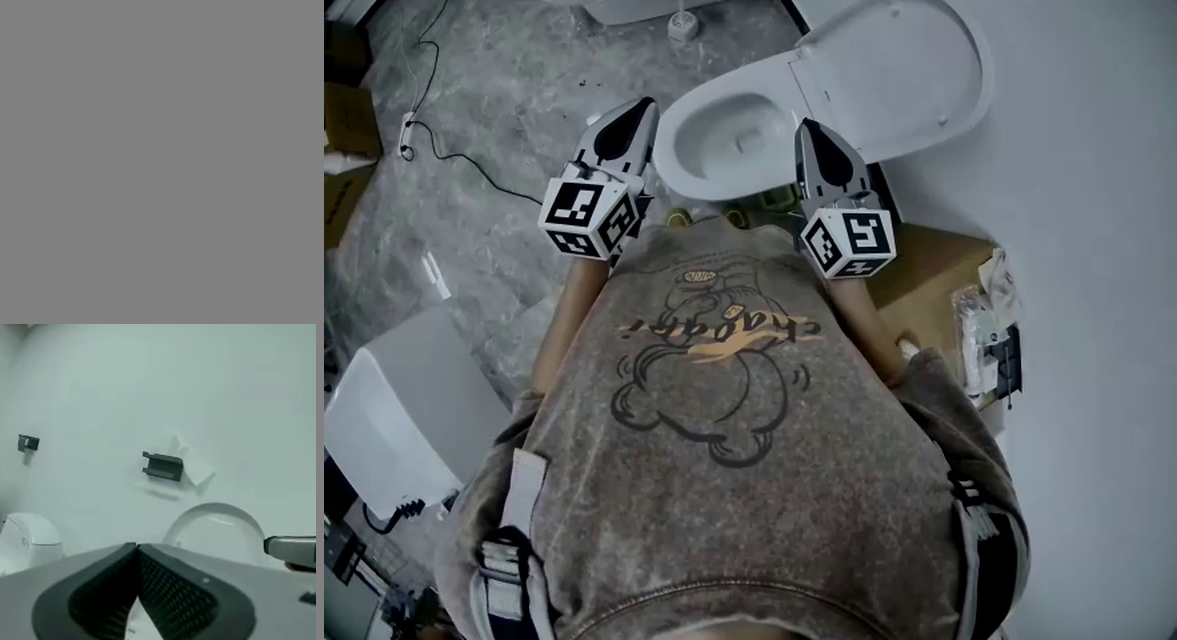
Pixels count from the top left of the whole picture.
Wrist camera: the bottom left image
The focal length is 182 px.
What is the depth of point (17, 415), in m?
1.747
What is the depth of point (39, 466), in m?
1.360
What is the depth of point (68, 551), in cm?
105.0
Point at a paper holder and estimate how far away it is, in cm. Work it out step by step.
Pixel: (162, 468)
Endpoints: (148, 463), (184, 471)
Size in pixels = √((184 − 148)² + (471 − 463)²) = 37 px
Actual size ≈ 17.7 cm
Depth = focal length × actual size ÷ size in pixels = 182 × 17.7 ÷ 37 = 87.1 cm
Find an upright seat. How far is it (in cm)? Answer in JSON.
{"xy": [217, 523], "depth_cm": 56.2}
